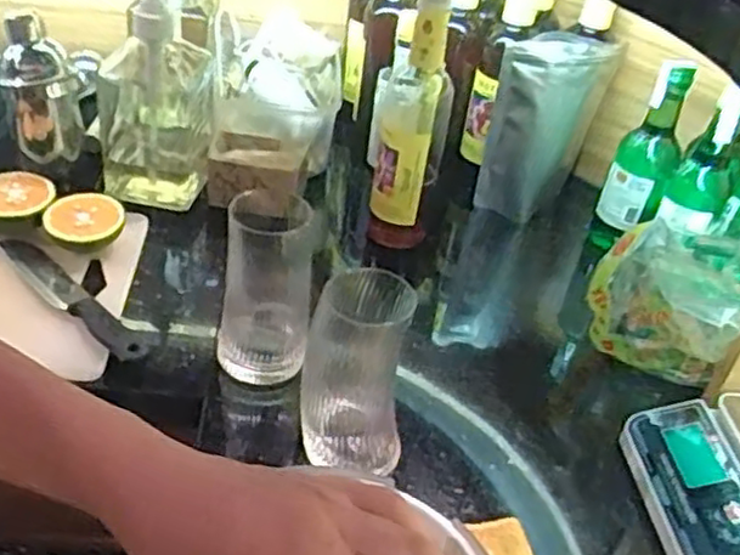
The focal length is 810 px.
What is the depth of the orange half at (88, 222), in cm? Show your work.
Edge pixels: (41, 221), (125, 221)
Real span ≈ 8.4 cm
Span in the image = 125 − 41 = 84 px
Distance from the camera = focal length × real span / span in the image = 810 × 8.4 / 84 = 81.0 cm
